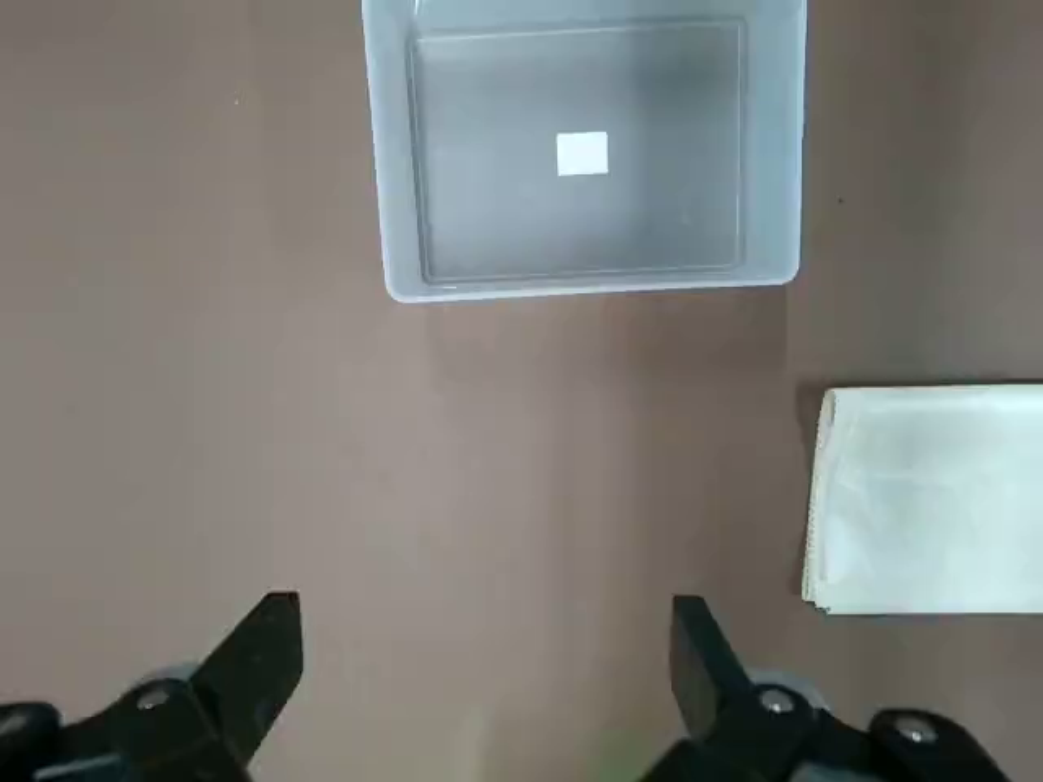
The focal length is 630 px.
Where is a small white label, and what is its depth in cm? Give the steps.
Position in the image: (580, 155)
Opposite edges: (558, 154), (607, 152)
Apparent span = √((607 - 558)² + (154 - 152)²) = 49 px
Actual span ≈ 4.4 cm
Distance = focal length · actual span / apparent span = 630 · 4.4 / 49 = 56.6 cm
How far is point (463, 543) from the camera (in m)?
0.63
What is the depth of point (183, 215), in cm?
58.2
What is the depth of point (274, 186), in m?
0.58
